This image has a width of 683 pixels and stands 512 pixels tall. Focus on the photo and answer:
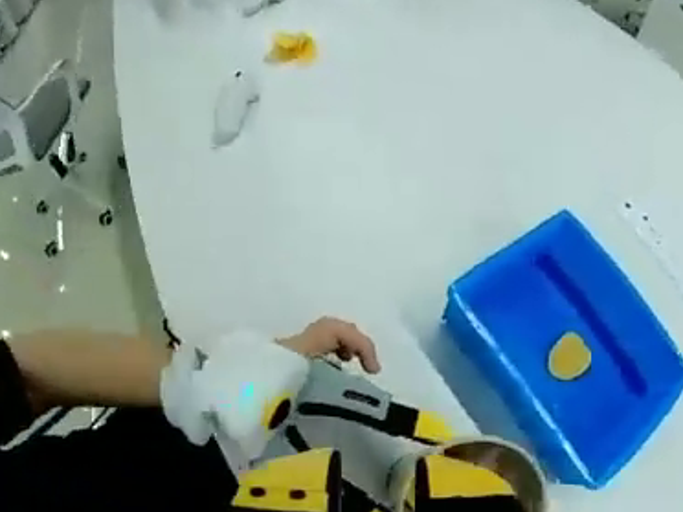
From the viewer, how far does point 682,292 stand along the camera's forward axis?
364mm

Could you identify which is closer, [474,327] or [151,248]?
[474,327]

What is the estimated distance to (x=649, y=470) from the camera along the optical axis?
0.27m

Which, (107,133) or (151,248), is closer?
(151,248)

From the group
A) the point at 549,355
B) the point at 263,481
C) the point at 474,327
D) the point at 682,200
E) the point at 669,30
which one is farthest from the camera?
the point at 669,30

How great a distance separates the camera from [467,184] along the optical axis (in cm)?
46.4

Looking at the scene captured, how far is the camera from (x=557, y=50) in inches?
24.68

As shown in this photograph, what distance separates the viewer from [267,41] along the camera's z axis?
667 millimetres

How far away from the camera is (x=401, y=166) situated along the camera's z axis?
1.589 feet

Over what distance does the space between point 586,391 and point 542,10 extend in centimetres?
89.7

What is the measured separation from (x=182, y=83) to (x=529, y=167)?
0.61 m

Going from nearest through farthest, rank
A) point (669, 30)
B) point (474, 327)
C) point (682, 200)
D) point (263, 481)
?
point (263, 481), point (474, 327), point (682, 200), point (669, 30)

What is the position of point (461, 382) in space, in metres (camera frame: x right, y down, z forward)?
(0.116, 0.124, 0.350)

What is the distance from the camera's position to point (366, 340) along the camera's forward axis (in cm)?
29.9

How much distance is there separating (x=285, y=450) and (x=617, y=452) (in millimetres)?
302

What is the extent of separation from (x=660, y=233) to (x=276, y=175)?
0.54m

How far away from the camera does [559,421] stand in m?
0.32

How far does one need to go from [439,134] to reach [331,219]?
0.660 feet

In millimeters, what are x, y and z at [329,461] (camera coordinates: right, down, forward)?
(-4, 58, 99)

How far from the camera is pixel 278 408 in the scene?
20.7 cm

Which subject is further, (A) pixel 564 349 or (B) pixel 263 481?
(A) pixel 564 349

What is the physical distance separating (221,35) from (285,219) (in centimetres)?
52.9

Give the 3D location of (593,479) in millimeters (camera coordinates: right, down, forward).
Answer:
(201, 183, 225)
